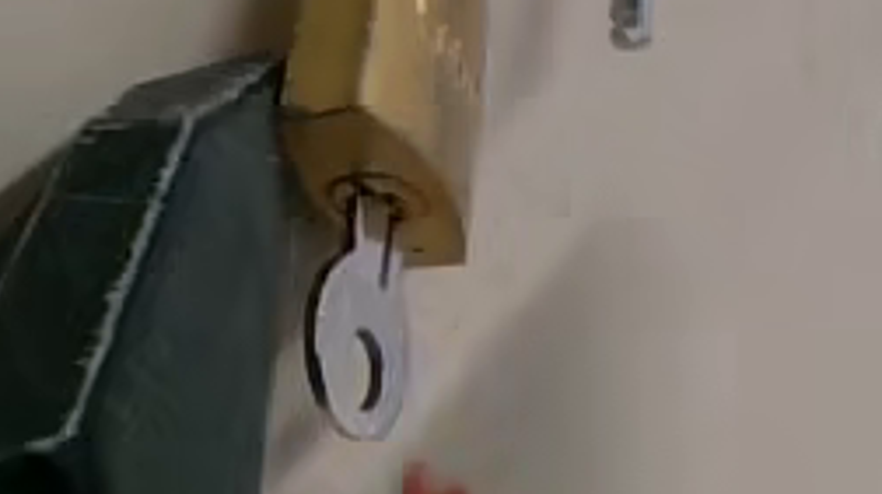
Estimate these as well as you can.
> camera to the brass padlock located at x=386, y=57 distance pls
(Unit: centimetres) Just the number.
9.9
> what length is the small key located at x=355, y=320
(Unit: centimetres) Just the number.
1.7
